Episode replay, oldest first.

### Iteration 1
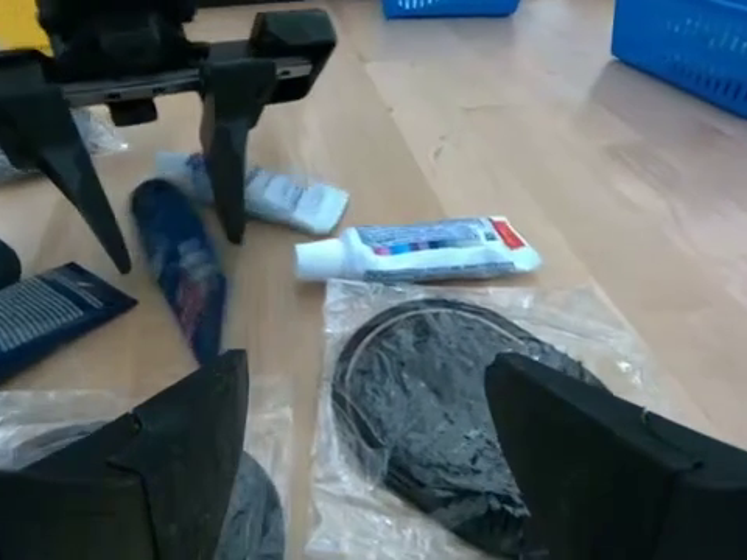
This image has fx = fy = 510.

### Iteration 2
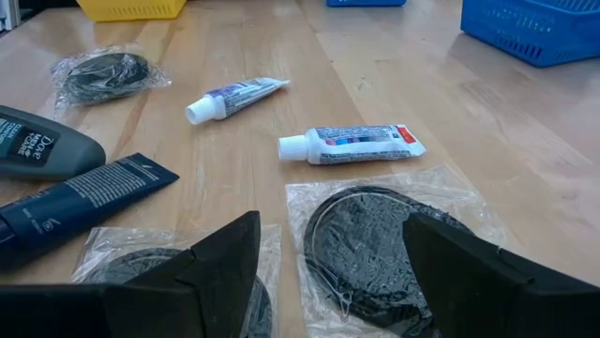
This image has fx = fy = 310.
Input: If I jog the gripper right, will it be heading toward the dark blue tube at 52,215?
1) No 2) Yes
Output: 1) No
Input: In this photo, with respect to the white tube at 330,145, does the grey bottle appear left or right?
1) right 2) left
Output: 2) left
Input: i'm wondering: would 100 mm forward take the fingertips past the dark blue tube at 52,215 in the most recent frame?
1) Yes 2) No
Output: 1) Yes
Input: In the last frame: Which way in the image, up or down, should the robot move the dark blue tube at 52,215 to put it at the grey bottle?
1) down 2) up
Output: 2) up
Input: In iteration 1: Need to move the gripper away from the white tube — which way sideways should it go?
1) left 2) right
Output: 1) left
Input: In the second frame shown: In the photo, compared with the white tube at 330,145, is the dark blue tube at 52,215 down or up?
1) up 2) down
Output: 2) down
